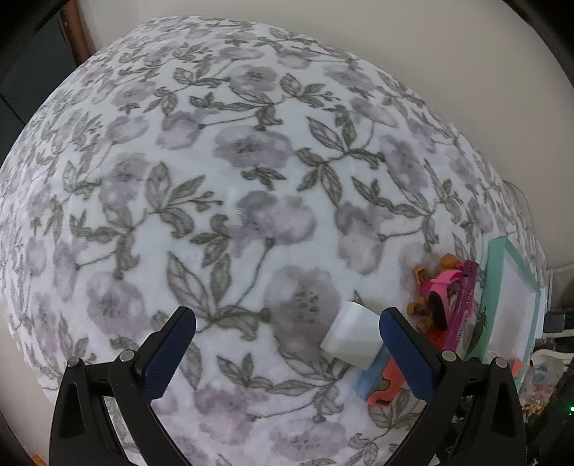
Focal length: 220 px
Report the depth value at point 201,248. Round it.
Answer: 7 in
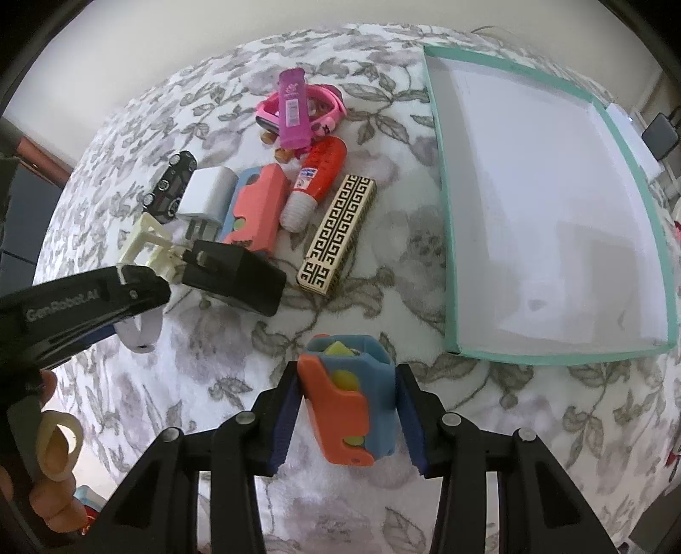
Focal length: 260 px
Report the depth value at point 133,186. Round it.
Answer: 9 in
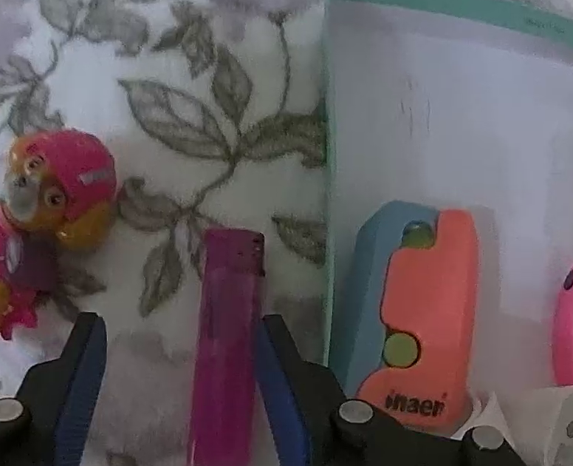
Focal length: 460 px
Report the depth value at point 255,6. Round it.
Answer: 8 in
